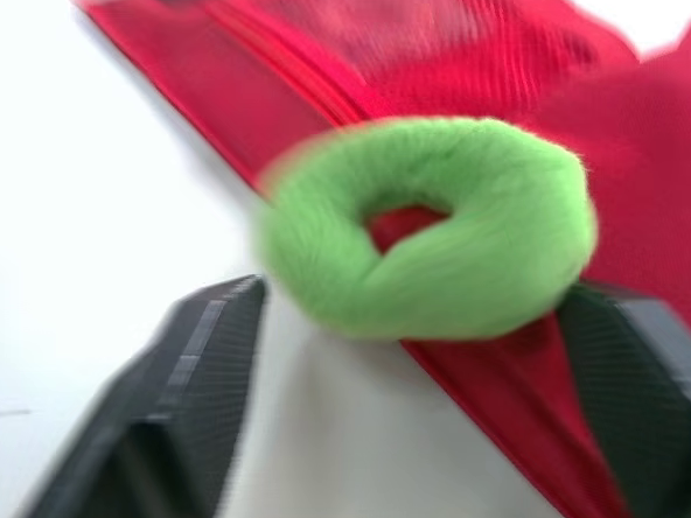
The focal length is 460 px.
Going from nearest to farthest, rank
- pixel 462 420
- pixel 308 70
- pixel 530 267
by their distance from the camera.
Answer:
1. pixel 530 267
2. pixel 462 420
3. pixel 308 70

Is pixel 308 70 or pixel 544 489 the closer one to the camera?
pixel 544 489

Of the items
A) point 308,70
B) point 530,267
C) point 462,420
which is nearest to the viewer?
point 530,267

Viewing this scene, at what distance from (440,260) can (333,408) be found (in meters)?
0.05

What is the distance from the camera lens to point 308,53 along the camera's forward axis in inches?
6.10

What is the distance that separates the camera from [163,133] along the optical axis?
0.533 feet

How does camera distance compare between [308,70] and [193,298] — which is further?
[308,70]

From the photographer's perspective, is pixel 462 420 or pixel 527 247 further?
pixel 462 420

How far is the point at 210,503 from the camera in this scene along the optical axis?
0.218 ft

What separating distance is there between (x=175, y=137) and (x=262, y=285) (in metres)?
0.10

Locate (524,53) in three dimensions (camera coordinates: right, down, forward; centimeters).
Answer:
(6.6, -7.6, 16.3)

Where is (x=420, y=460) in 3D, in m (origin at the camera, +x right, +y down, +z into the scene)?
(0.017, 0.046, 0.102)

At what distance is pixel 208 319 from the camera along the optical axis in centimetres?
7.2

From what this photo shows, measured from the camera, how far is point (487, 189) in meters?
0.08

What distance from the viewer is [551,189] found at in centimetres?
8.1

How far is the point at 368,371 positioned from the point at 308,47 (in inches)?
4.45

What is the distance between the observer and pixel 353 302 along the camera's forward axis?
3.33 inches

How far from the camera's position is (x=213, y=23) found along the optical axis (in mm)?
179

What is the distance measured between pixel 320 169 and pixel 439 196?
1.02 inches

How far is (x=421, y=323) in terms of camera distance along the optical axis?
82 millimetres

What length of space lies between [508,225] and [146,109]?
0.15 metres

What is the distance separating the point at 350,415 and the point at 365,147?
62 mm

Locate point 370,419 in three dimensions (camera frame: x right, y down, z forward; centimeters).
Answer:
(0.6, 3.8, 10.6)
